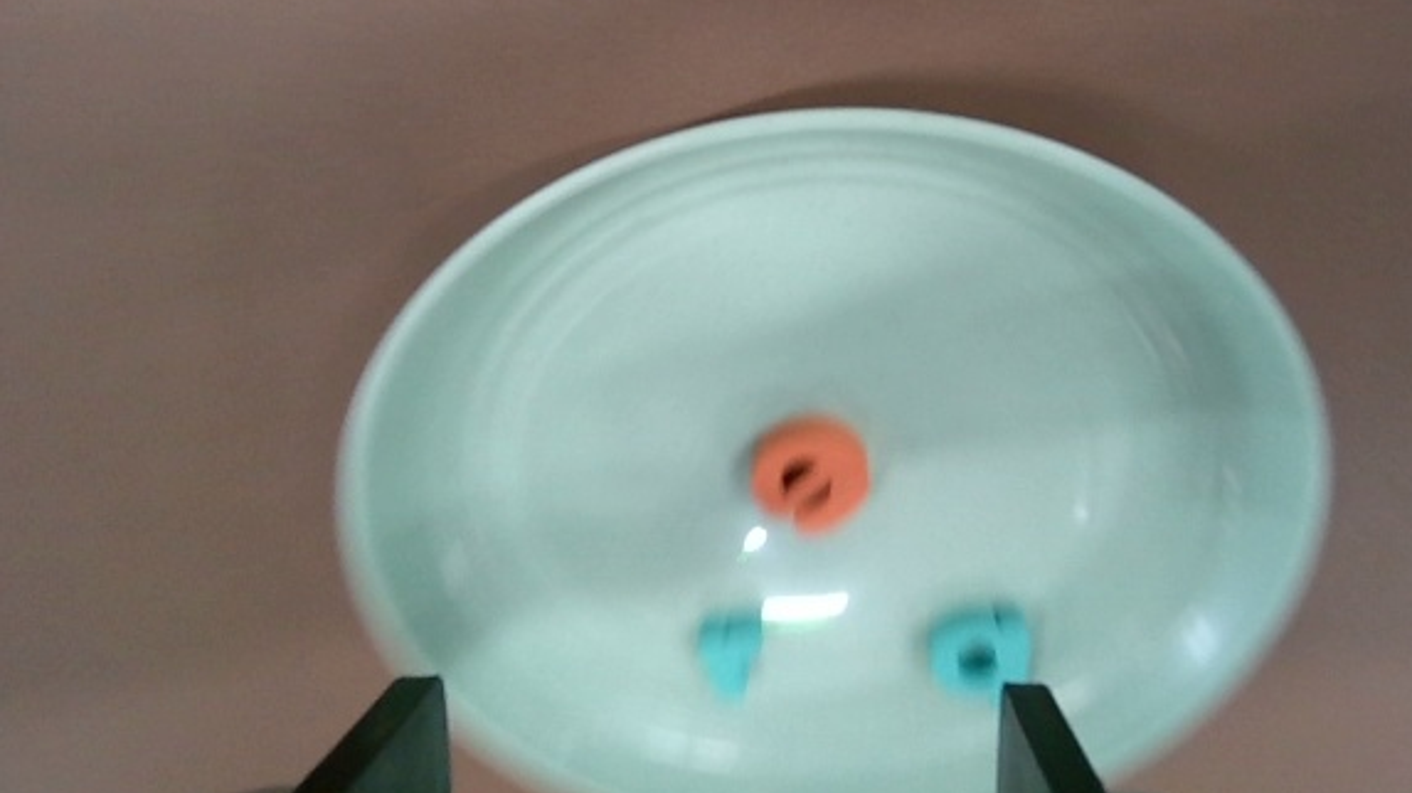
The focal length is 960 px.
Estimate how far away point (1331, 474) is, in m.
0.220
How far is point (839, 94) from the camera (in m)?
0.172
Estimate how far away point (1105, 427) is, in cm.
20.9
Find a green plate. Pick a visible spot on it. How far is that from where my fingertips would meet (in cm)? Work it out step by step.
Where the fingertips would meet: at (731, 705), depth ≈ 16.4 cm
Green plate: at (494, 380), depth ≈ 19.5 cm
Forward = object depth - fingertip depth = 19.5 - 16.4 = 3.1 cm
Right of the fingertips ≈ -5.1 cm
Down from the fingertips ≈ -5.5 cm
Straight-line distance = √(forward² + right² + down²) = √(3.1² + (-5.1)² + (-5.5)²) = 8.1 cm
